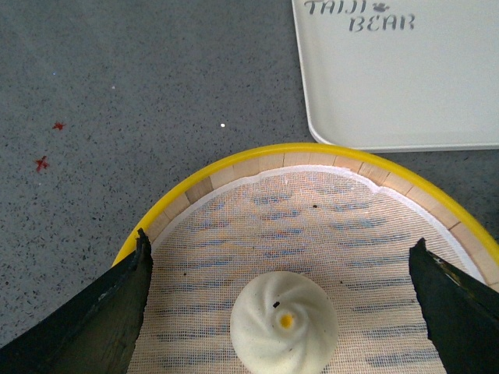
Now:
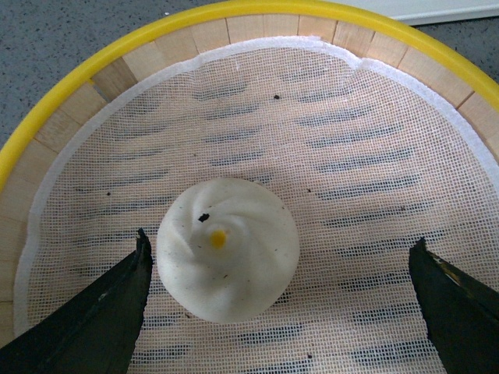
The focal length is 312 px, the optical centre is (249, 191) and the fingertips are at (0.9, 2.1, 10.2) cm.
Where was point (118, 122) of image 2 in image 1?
[195, 217]
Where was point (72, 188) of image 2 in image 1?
[157, 267]
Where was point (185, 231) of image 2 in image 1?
[260, 313]
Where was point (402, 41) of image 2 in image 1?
[409, 181]
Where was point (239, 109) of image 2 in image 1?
[287, 213]
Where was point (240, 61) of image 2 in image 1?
[288, 178]
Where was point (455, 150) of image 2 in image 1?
[450, 259]
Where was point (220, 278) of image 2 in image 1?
[286, 351]
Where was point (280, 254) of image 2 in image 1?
[327, 334]
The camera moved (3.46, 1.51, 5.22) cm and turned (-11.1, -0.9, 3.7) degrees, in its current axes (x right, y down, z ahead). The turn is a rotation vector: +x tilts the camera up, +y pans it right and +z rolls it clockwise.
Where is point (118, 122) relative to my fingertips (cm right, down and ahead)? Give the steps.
Match in image 1: (195, 217)
Lens distortion: small
With the camera's turn undone = (195, 217) rotated by (11.1, 0.9, -3.7) degrees = (200, 160)
Disparity in x = 200 - 118 = 82 px
Pixels from centre = 200 - 249 = -49 px
Depth = (focal length * move right - pixels from centre * move ahead) / disparity = (312 * 3.46 - (-49) * 5.22) / 82 = (1079.52 - (-255.78)) / 82 = 1335.3 / 82 = 16.3 cm
Right of the camera = (x - centre x) * depth / focal length = (118 - 249) * 16.3 / 312 = -6.8 cm
Down from the camera = (y - centre y) * depth / focal length = (122 - 191) * 16.3 / 312 = -3.6 cm
Offset = (right, down, depth) - fingertips = (-6.8, -3.6, 16.3) - (0.9, 2.1, 10.2) = (-7.7, -5.7, 6.1) cm
Between the fingers? no
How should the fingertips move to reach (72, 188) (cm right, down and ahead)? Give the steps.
Match in image 1: (157, 267)
Lens distortion: small
With the camera's turn undone = (157, 267) rotated by (11.1, 0.9, -3.7) degrees = (168, 210)
Disparity in x = 168 - 72 = 96 px
Pixels from centre = 168 - 249 = -81 px
Depth = (focal length * move right - pixels from centre * move ahead) / disparity = (312 * 3.46 - (-81) * 5.22) / 96 = (1079.52 - (-422.82)) / 96 = 1502.34 / 96 = 15.6 cm
Right of the camera = (x - centre x) * depth / focal length = (72 - 249) * 15.6 / 312 = -8.8 cm
Down from the camera = (y - centre y) * depth / focal length = (188 - 191) * 15.6 / 312 = -0.1 cm
Offset = (right, down, depth) - fingertips = (-8.8, -0.1, 15.6) - (0.9, 2.1, 10.2) = (-9.7, -2.2, 5.4) cm
Between the fingers? no
